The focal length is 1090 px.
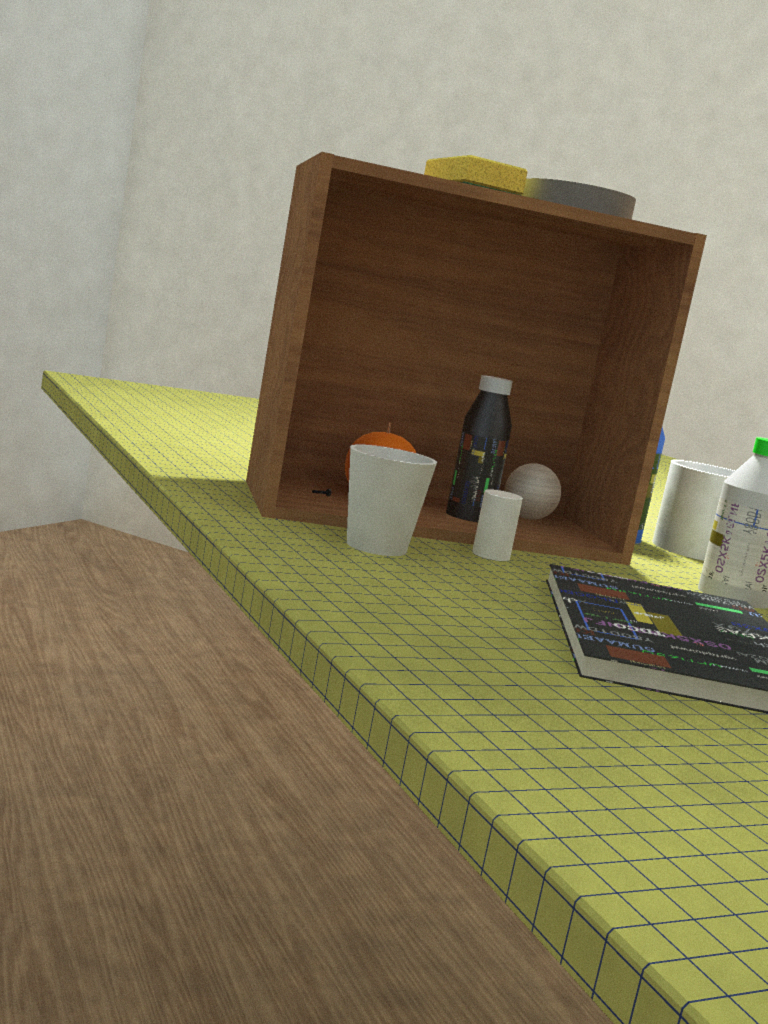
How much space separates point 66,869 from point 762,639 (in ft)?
5.045

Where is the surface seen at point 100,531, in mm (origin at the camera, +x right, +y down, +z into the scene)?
(-1112, 76, 4272)

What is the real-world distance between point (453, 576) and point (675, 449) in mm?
2696

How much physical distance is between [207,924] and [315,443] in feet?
3.662

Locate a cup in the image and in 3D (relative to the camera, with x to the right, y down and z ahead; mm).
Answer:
[385, 497], at (1, -11, 862)

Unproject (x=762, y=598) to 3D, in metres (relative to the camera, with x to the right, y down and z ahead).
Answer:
(0.327, 0.075, 0.940)

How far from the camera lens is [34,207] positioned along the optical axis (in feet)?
12.361

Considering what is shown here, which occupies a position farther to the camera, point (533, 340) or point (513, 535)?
point (533, 340)

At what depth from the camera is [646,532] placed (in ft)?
3.994

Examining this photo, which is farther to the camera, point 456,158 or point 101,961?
point 101,961

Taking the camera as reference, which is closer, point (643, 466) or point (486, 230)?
point (643, 466)

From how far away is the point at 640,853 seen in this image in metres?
0.447

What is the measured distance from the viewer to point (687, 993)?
1.164 ft

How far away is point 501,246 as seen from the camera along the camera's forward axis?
3.550 feet

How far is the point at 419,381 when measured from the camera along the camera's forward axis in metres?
1.096

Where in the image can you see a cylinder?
(497, 525)

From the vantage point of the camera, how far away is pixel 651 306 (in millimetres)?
1026

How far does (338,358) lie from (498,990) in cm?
123.8

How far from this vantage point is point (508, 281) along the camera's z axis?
1091 mm
